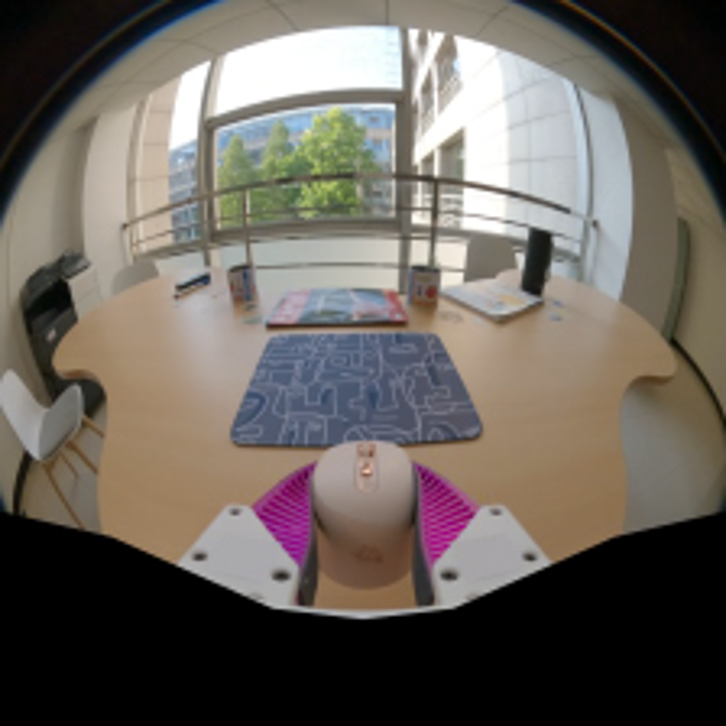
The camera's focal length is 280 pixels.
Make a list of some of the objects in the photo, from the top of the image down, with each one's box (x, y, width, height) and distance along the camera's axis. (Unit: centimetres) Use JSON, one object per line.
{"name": "black cylindrical speaker", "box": [522, 227, 32, 68], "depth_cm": 70.5}
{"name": "white chair", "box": [463, 233, 56, 49], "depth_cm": 141.2}
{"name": "printed mug", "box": [227, 263, 29, 42], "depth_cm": 62.7}
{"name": "printed mug", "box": [408, 266, 33, 39], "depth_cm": 58.1}
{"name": "open book", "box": [441, 279, 103, 42], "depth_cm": 65.4}
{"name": "colorful magazine", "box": [266, 288, 142, 39], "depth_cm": 61.1}
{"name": "dark blue mouse pad", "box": [230, 334, 253, 113], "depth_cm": 37.7}

